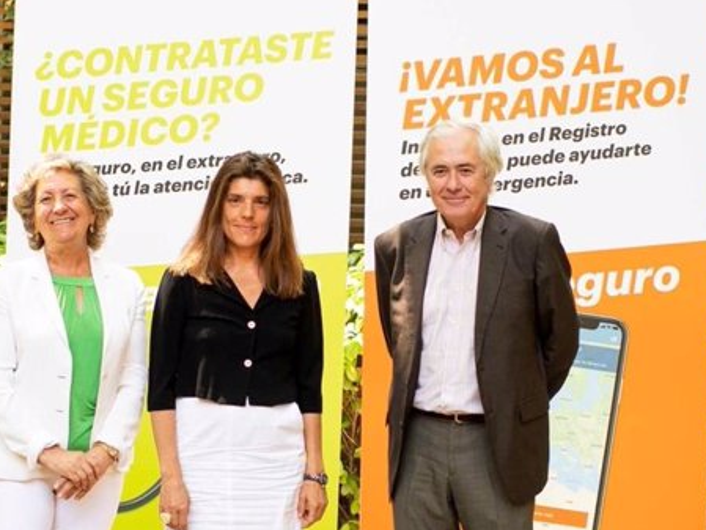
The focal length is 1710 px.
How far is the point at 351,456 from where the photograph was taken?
6.31m

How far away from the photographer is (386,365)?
16.7ft

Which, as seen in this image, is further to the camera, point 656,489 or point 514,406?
point 656,489

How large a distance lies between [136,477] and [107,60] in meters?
1.24

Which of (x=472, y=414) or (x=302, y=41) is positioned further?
(x=302, y=41)

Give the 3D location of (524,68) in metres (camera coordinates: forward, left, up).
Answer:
(5.04, -0.51, 0.58)

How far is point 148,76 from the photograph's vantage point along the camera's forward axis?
5029mm

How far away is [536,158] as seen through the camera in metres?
5.07

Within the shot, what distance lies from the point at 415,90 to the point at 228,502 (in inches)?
57.6

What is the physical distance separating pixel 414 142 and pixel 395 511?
1.24m

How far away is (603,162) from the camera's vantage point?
16.7 ft

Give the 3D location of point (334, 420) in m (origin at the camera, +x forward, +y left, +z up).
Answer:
(5.07, 0.06, -0.46)

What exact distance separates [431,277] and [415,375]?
0.25m

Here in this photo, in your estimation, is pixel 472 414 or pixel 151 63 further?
pixel 151 63

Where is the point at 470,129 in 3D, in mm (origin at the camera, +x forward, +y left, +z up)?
(4212, -291, 333)

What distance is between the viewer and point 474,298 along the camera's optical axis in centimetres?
418

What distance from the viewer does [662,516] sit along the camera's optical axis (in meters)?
5.16

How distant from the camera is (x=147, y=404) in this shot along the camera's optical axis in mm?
4653

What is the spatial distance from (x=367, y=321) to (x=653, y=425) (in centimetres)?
91

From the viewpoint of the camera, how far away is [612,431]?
5.13m

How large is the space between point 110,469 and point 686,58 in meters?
2.07
